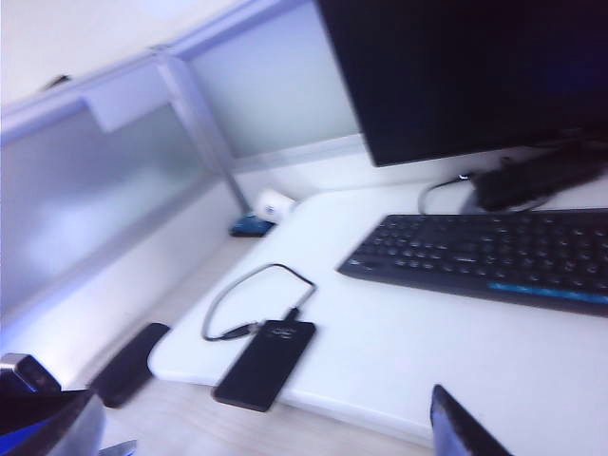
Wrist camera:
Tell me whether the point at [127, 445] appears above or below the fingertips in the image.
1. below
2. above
1.
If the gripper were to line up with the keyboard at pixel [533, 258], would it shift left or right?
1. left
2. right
2.
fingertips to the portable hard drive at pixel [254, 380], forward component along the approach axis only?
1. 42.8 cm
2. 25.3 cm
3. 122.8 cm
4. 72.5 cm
2.
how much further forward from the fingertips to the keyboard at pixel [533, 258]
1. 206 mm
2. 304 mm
2.
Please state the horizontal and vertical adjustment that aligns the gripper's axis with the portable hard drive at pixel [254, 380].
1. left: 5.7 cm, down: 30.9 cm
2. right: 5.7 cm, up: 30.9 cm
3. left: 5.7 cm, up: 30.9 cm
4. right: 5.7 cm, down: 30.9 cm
1.
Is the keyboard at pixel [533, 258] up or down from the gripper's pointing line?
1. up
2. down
2.
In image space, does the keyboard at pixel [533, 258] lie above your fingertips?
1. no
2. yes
2.
